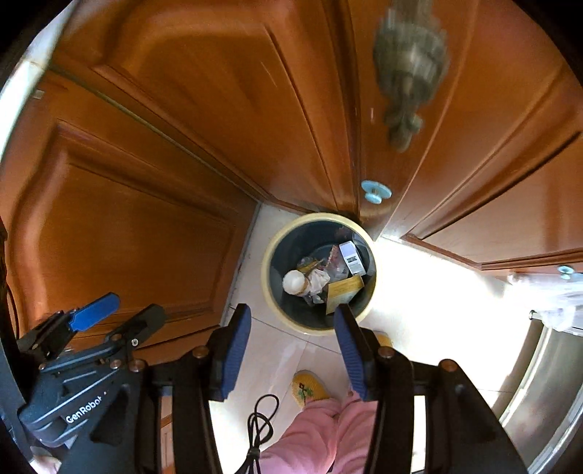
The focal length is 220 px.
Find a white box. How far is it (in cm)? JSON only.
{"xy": [353, 259], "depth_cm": 53.2}
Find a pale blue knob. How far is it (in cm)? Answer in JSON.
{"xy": [375, 191], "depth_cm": 22.3}
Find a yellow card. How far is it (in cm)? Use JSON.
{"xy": [344, 289], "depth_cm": 52.0}
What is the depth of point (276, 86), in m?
0.117
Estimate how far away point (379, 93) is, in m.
0.088
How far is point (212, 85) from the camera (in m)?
0.131
